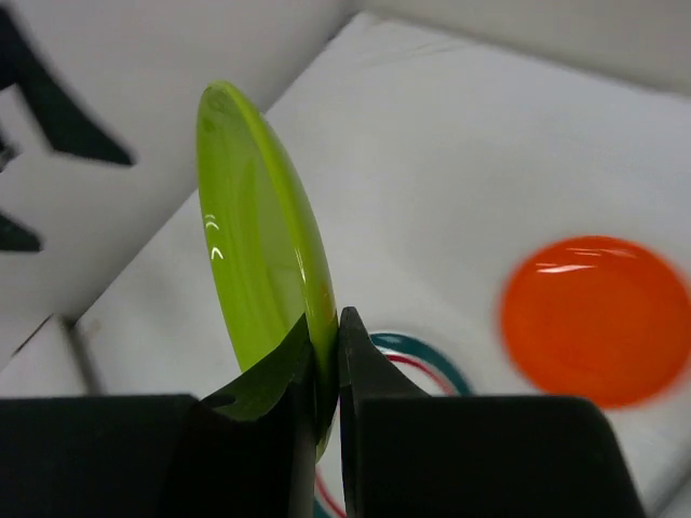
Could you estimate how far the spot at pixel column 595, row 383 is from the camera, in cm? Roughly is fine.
34 cm
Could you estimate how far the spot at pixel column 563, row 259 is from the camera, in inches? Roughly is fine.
15 in
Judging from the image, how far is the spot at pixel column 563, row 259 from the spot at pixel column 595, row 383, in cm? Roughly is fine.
11 cm
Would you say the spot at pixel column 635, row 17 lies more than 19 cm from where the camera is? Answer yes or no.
yes
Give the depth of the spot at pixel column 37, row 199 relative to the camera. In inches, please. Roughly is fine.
24 in
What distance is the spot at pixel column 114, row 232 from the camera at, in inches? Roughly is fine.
28 in
